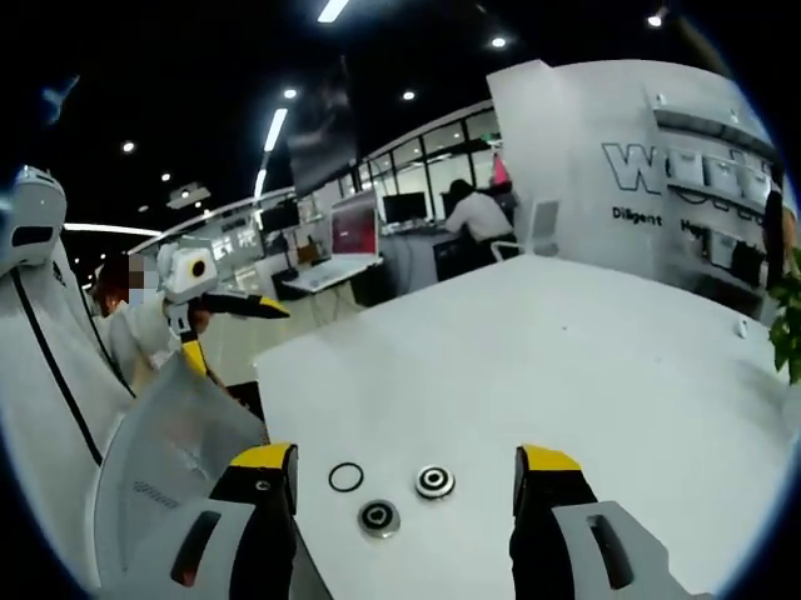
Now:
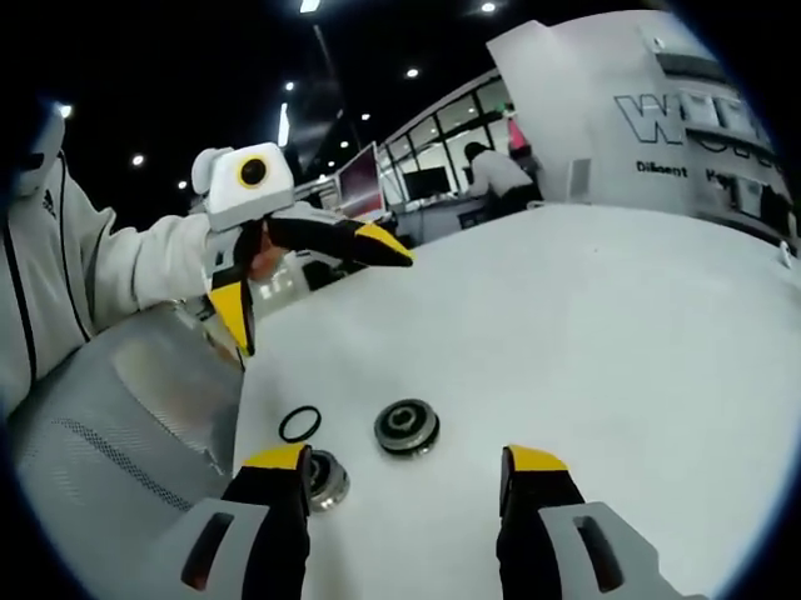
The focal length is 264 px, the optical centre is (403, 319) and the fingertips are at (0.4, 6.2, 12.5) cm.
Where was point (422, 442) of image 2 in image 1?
[445, 492]
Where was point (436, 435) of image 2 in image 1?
[453, 488]
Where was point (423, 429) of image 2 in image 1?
[446, 485]
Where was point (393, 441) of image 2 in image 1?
[430, 493]
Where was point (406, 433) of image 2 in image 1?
[435, 487]
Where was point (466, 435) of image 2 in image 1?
[471, 481]
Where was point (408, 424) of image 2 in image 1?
[437, 482]
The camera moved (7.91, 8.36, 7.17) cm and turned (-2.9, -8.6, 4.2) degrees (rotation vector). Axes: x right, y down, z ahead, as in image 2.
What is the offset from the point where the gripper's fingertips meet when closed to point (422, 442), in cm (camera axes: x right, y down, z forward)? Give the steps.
In image 1: (445, 492)
Lens distortion: too large to triangulate
Depth ≈ 14.8 cm
Right of the camera ≈ 1.1 cm
Down from the camera ≈ 7.5 cm
From the fingertips = (right, down, depth) − fingertips = (1.1, 7.5, 14.8) − (0.4, 6.2, 12.5) = (0.7, 1.3, 2.3) cm
Between the fingers? no
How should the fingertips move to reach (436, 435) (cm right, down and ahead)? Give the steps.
In image 1: (453, 488)
Lens distortion: too large to triangulate
Depth ≈ 15.8 cm
Right of the camera ≈ 2.1 cm
Down from the camera ≈ 7.5 cm
From the fingertips = (right, down, depth) − fingertips = (2.1, 7.5, 15.8) − (0.4, 6.2, 12.5) = (1.7, 1.3, 3.3) cm
Between the fingers? no
